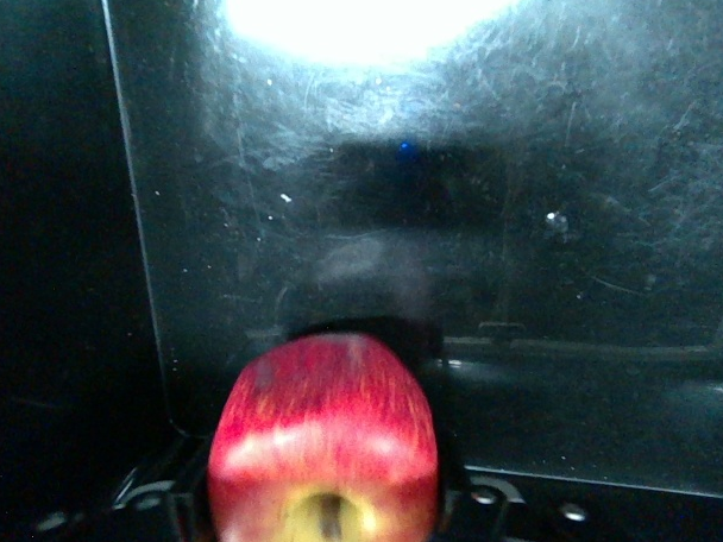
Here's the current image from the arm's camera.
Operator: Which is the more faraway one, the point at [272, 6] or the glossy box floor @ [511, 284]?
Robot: the glossy box floor @ [511, 284]
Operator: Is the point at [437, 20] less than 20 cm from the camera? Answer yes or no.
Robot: yes
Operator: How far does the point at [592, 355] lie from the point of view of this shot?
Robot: 16.9 cm
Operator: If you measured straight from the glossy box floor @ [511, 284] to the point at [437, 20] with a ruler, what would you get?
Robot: 8.9 cm
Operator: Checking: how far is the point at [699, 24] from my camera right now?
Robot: 12.7 cm
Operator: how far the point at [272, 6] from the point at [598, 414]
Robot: 18.5 cm
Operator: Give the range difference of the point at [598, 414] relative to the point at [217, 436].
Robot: 4.8 cm
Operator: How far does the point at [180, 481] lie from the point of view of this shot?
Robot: 12.2 cm
